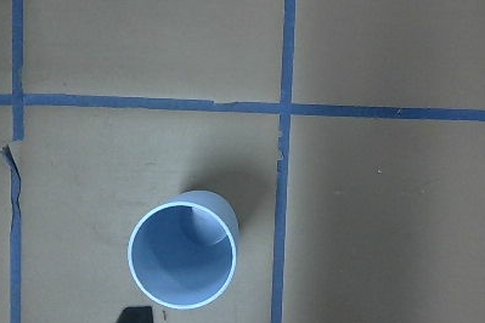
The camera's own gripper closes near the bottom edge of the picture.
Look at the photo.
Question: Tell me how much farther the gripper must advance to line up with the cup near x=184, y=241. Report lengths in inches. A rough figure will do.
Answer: 13 in

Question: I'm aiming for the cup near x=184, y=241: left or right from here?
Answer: left

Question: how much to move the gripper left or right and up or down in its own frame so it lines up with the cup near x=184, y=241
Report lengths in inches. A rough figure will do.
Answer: 4 in left; 4 in down

